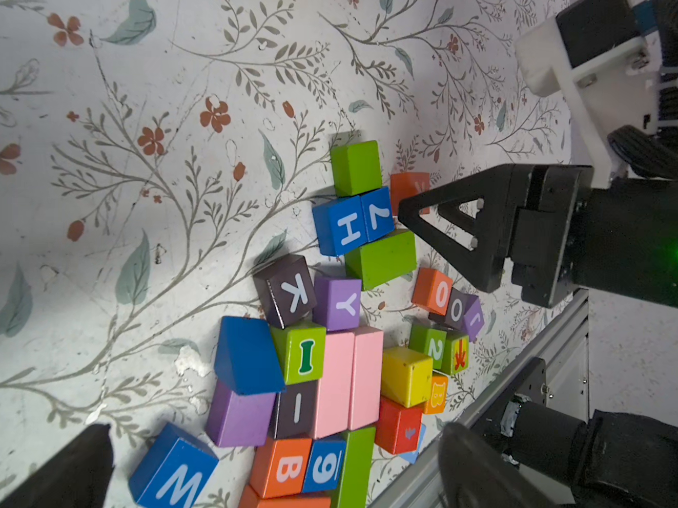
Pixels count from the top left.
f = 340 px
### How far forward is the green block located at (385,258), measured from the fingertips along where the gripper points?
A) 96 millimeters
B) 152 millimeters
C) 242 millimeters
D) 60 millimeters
B)

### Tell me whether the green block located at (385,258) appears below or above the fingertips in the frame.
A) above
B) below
A)

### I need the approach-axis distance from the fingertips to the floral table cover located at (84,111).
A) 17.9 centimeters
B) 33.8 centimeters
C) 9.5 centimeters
C)

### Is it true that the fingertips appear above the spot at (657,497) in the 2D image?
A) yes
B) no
A)

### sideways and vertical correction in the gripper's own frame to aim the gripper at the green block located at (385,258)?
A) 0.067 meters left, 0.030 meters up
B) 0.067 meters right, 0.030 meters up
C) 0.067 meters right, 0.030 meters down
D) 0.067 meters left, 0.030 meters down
C)

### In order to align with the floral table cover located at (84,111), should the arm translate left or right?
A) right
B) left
B)

